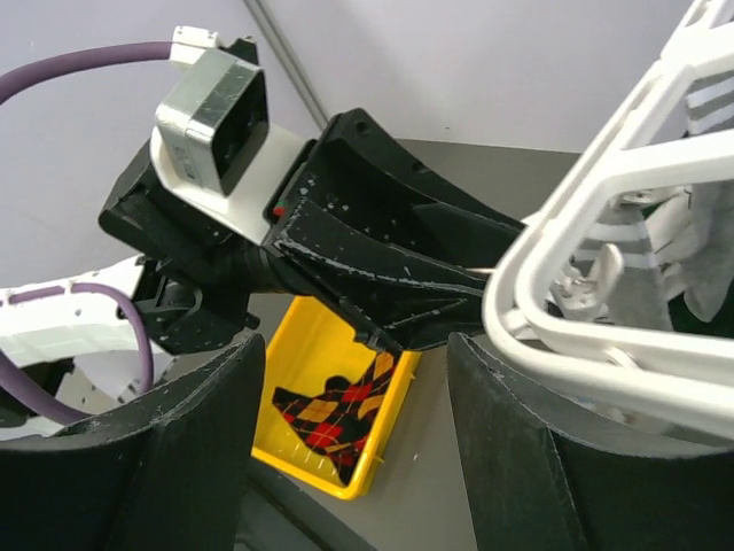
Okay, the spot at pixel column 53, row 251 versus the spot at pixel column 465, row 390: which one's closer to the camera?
It's the spot at pixel column 465, row 390.
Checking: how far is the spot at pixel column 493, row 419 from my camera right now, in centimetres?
Roughly 9.7 cm from the viewpoint.
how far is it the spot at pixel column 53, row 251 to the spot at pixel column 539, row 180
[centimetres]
Around 84.8 cm.
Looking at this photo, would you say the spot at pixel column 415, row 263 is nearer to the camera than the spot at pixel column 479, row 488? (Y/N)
N
